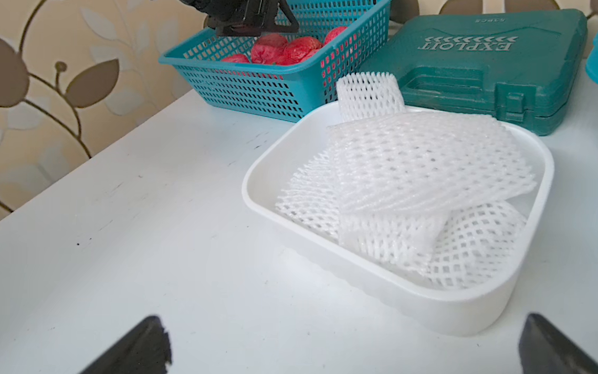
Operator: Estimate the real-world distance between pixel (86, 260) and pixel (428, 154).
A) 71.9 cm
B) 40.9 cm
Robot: B
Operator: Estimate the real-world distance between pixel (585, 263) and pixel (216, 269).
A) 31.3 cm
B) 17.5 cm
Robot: A
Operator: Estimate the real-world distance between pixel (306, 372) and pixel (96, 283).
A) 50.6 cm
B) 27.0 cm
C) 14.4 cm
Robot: B
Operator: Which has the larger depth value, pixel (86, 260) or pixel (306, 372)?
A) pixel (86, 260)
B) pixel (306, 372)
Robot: A
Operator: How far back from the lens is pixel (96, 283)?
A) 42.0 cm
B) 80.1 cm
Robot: A
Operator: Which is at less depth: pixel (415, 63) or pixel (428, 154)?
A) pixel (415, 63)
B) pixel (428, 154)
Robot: B
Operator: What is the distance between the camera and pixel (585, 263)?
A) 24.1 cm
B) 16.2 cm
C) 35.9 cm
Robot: A
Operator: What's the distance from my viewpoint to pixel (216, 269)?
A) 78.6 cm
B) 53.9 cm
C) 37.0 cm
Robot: C
